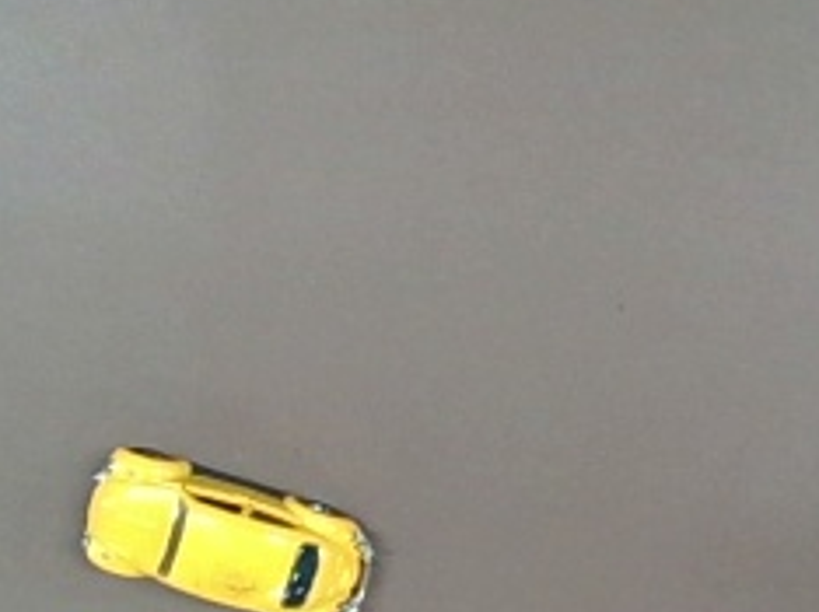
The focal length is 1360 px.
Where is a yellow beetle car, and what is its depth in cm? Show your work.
Pixel: (218, 536)
Opposite edges: (93, 499), (364, 582)
Size in the image = √((364 − 93)² + (582 − 499)²) = 283 px
Physical size ≈ 10.6 cm
Depth = focal length × physical size ÷ size in the image = 1360 × 10.6 ÷ 283 = 50.9 cm
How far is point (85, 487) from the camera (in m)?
0.54
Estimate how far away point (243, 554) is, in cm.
50.0
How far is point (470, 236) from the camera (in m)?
0.53
